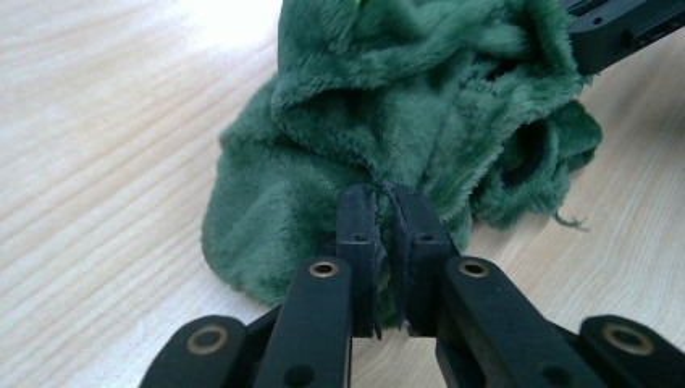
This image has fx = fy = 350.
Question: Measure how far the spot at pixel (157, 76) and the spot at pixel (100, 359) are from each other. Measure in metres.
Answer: 0.140 metres

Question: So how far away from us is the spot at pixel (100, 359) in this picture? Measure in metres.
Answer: 0.129 metres

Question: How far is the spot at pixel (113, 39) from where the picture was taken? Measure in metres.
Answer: 0.200 metres

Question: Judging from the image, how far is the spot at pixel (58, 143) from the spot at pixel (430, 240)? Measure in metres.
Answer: 0.183 metres

